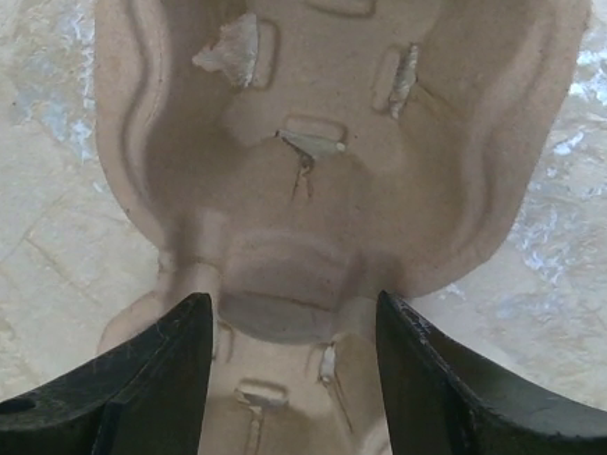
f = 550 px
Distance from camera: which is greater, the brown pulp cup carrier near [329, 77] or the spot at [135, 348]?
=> It would be the brown pulp cup carrier near [329, 77].
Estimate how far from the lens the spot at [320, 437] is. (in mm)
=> Its depth is about 215 millimetres.
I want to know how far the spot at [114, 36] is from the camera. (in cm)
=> 12.3 centimetres.
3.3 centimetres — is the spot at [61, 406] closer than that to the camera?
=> No.
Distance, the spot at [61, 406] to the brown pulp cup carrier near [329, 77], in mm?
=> It's about 123 millimetres.
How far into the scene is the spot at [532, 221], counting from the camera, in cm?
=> 18.0 centimetres, roughly.
